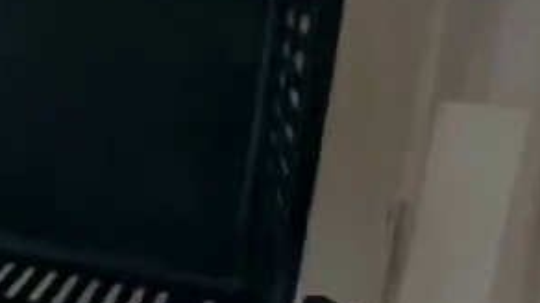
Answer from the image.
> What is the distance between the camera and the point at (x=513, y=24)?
Roughly 29.0 cm from the viewpoint.
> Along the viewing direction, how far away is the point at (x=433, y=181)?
It's 31.0 cm away.
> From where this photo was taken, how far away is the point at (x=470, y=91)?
It's about 29.8 cm away.
